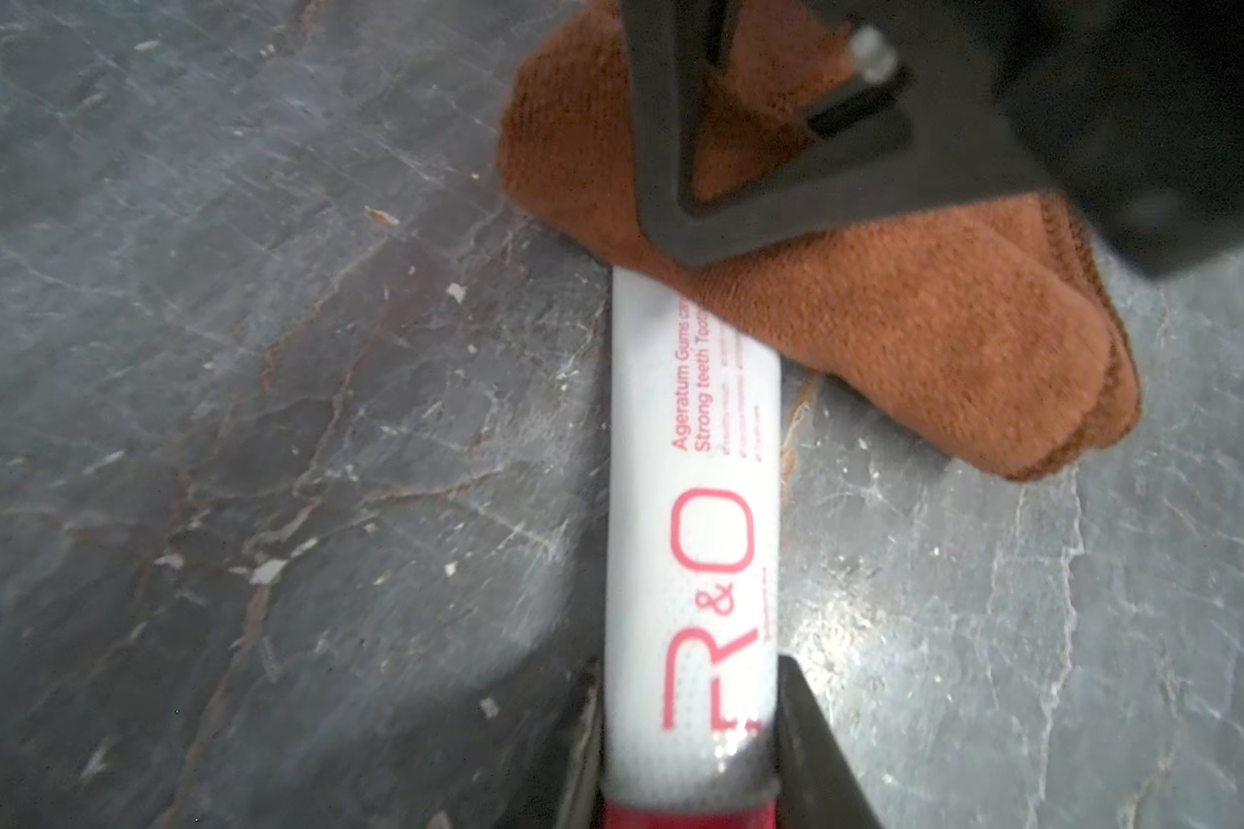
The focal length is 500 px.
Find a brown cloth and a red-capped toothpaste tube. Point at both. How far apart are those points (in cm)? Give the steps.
Brown cloth: pixel (950, 310), depth ~ 10.2 cm
Red-capped toothpaste tube: pixel (694, 498), depth ~ 9.0 cm
Offset across the image ~ 6.3 cm
Depth offset = 10.2 - 9.0 = 1.2 cm
Straight-line distance = sqrt(offset across the image**2 + depth offset**2) = sqrt(6.3**2 + 1.2**2) = 6.4 cm
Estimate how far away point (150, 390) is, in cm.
9.6
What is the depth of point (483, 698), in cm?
9.3
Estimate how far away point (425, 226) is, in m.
0.12
